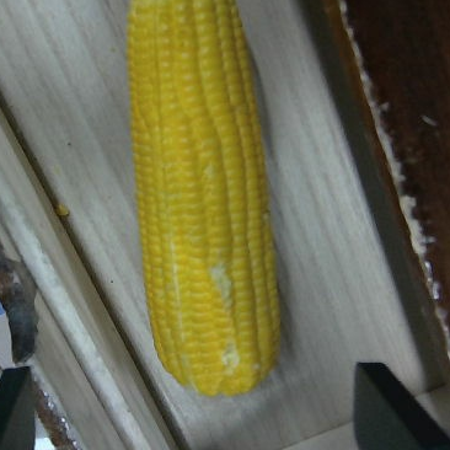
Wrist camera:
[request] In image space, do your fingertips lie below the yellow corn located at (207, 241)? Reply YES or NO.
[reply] YES.
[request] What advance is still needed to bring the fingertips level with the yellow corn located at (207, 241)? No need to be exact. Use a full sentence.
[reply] The remaining forward travel before the fingers are even with the yellow corn located at (207, 241) is 5 centimeters.
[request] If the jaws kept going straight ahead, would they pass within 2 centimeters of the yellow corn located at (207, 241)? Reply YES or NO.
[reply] NO
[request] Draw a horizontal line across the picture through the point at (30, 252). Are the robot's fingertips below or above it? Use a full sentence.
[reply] In the picture, the robot's fingertips are below the point at (30, 252).
